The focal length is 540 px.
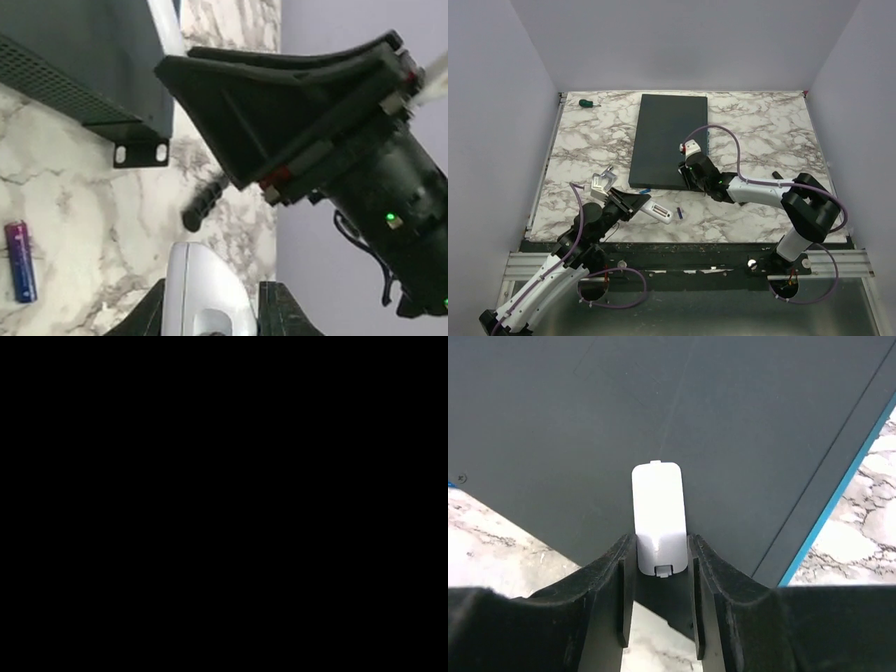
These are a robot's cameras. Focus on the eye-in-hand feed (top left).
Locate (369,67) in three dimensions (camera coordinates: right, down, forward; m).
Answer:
(0.066, -0.045, 0.244)

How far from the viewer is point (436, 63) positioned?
9.99 inches

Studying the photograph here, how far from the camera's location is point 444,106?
812mm

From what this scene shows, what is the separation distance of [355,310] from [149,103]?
0.586 meters

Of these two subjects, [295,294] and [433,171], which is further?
[295,294]

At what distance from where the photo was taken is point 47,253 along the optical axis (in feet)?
1.029

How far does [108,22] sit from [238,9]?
0.395 meters

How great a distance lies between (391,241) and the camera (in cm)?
27.6

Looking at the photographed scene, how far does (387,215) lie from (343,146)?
45 mm

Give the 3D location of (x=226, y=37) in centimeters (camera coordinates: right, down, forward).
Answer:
(0.3, -14.7, 62.7)

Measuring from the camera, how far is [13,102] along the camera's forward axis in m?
0.295

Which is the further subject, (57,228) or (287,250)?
(287,250)

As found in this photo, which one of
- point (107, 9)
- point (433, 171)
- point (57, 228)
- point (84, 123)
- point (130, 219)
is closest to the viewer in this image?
point (433, 171)

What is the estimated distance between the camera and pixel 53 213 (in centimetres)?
32.1

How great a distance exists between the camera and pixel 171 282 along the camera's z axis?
0.337 feet

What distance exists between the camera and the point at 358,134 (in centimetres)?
25.5

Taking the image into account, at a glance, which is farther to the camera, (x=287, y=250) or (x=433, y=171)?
(x=287, y=250)

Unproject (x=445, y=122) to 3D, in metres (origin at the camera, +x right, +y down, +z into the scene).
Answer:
(0.337, -0.069, 0.807)

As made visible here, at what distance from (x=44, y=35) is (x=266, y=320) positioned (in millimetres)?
192

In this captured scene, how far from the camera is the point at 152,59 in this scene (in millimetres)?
354

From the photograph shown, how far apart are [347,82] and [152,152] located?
6.56 inches

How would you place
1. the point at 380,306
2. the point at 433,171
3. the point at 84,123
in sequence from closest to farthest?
the point at 433,171 < the point at 84,123 < the point at 380,306

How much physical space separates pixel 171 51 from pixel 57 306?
0.540ft
